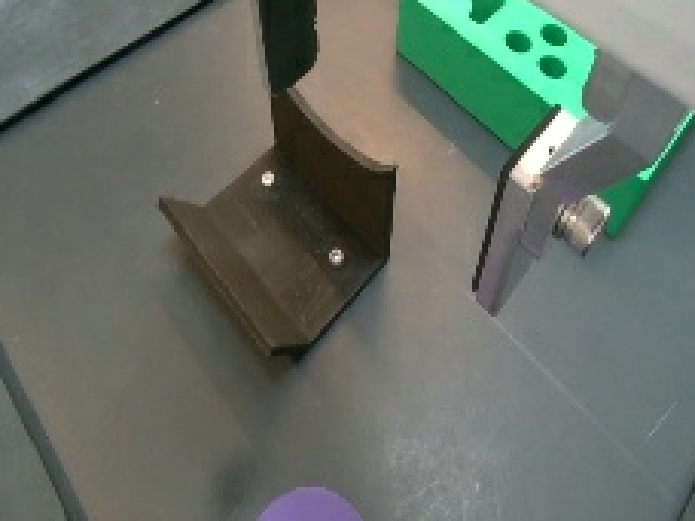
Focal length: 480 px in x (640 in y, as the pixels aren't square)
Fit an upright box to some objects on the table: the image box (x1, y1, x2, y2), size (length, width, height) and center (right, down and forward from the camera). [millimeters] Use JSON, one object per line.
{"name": "black plastic holder", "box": [159, 91, 396, 356], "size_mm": [119, 106, 59], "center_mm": [-49, -20, 323]}

